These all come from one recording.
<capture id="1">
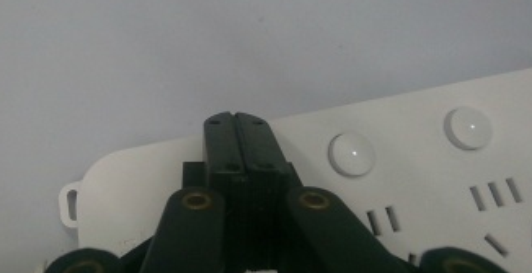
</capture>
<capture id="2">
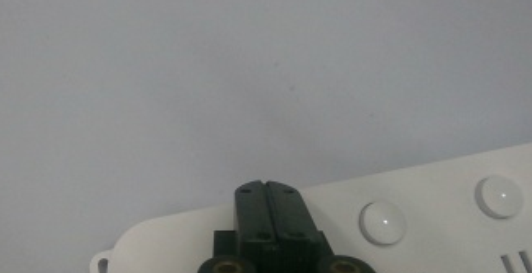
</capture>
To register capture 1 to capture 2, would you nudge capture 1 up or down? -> down
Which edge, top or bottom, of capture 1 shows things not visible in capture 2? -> bottom
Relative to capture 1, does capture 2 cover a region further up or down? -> up
